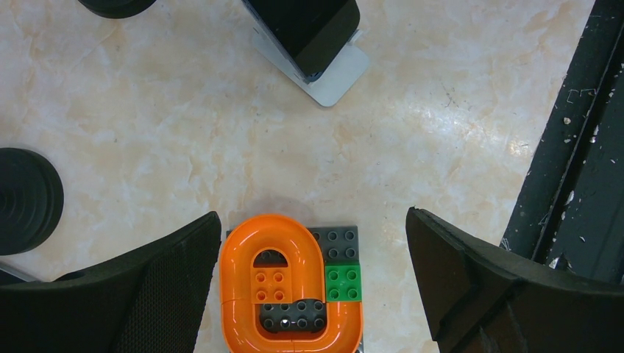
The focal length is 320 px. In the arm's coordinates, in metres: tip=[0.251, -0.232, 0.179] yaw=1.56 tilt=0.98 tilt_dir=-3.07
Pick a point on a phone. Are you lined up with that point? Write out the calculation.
Phone: pixel (310, 26)
Where the gripper would land if lowered vertically: (336, 213)
Gap right in the picture ≈ -0.012 m
Gap up in the picture ≈ 0.135 m
Picture right, in the arm's axes = (cos(yaw), sin(yaw)) = (cos(1.56), sin(1.56)) = (0.011, 1.000)
Picture up, in the arm's axes = (-sin(yaw), cos(yaw)) = (-1.000, 0.011)
Move = gap right · picture right + gap up · picture up = -0.012 · (0.011, 1.000) + 0.135 · (-1.000, 0.011) = (-0.135, -0.011) m
Goal = tip + move = (0.251, -0.232) + (-0.135, -0.011) = (0.116, -0.243) m
Distance to move = √((-0.135)² + (-0.011)²) = 0.135 m
Lined up (within 0.02 m)? 0.135 ≥ 0.02, so no
